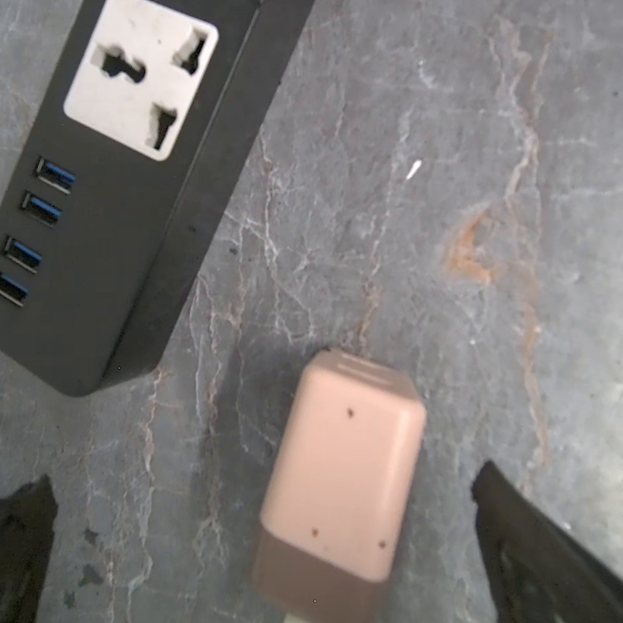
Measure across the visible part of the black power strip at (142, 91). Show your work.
True size ≈ 5.6 cm
Endpoints: (60, 57), (254, 139)
Size in pixels = √((254 - 60)² + (139 - 57)²) = 211 px
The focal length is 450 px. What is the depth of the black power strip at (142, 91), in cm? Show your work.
Depth = focal length × true size / size in pixels = 450 × 5.6 / 211 = 11.9 cm
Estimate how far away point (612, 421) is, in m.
0.111
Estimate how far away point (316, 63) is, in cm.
13.4
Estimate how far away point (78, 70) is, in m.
0.119
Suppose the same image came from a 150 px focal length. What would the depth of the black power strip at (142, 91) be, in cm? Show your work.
Depth = focal length × true size / size in pixels = 150 × 5.6 / 211 = 4.0 cm
